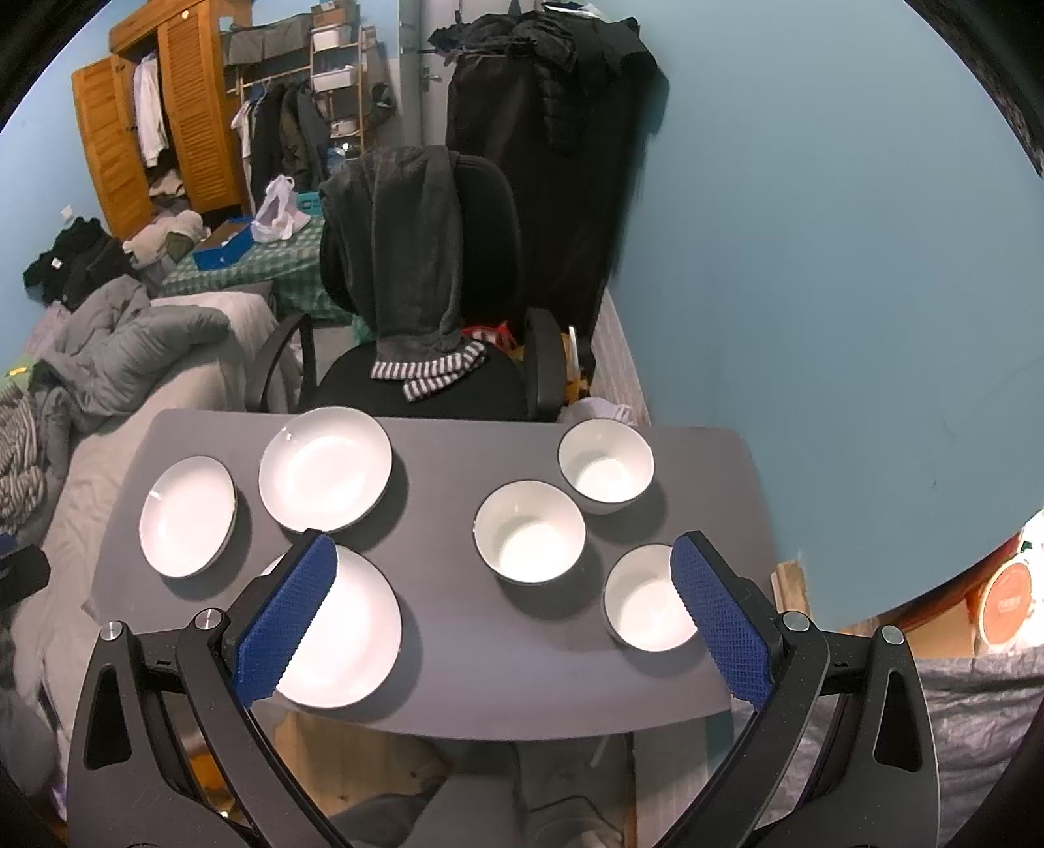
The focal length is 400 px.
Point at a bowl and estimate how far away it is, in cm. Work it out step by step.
Position in the image: (530, 531)
Opposite edges: (496, 490), (563, 574)
Size in pixels = √((563 - 496)² + (574 - 490)²) = 107 px
True size ≈ 11.0 cm
Depth = focal length × true size / size in pixels = 400 × 11.0 / 107 = 41.1 cm
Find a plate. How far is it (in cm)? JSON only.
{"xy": [186, 522], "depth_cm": 38.5}
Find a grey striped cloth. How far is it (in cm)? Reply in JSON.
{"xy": [422, 378], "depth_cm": 83.3}
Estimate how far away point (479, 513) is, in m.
0.376
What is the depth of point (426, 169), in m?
0.655
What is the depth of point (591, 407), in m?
0.952
